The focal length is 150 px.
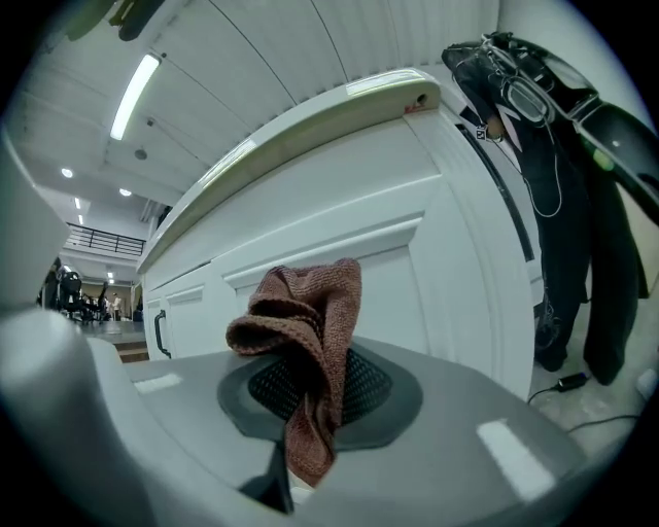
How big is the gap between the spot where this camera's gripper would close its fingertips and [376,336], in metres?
0.047

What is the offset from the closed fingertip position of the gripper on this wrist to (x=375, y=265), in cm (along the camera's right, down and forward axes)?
(4.5, -4.8, 1.6)

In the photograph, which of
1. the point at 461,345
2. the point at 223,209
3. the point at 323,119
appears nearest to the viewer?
the point at 461,345

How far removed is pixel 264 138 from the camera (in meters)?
0.149

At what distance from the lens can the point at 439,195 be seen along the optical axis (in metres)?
0.105

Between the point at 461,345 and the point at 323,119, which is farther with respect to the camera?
the point at 323,119

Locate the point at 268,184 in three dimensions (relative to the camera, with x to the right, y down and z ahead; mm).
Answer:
(-78, -96, 182)

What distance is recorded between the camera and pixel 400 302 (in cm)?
11.2

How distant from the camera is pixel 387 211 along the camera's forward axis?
4.59 inches

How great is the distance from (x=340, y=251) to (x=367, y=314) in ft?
0.185

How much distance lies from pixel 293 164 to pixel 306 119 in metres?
0.054

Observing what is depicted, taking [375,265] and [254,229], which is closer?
[375,265]

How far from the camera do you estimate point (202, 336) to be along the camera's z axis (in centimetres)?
20.5

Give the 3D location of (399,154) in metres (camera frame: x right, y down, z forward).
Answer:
(0.068, -0.100, 0.126)

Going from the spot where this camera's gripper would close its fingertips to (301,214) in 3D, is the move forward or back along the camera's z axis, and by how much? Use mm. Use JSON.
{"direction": "forward", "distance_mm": 48}

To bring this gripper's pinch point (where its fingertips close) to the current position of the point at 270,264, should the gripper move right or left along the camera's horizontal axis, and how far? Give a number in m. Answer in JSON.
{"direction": "left", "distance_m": 0.053}

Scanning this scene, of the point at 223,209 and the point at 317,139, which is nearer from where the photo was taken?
the point at 317,139

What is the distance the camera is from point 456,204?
0.101m

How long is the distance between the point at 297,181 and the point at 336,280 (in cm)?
13.5

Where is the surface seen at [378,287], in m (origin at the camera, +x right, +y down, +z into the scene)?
(0.040, 0.023, 0.120)

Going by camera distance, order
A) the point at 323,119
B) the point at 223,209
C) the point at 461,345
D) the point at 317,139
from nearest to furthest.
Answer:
the point at 461,345 < the point at 323,119 < the point at 317,139 < the point at 223,209

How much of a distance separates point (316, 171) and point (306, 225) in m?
0.068

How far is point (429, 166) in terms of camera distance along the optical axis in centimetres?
11.4

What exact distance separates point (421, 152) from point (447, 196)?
5.3cm

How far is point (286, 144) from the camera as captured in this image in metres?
0.156

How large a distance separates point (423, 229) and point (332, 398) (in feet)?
0.443

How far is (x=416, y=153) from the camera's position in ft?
0.393
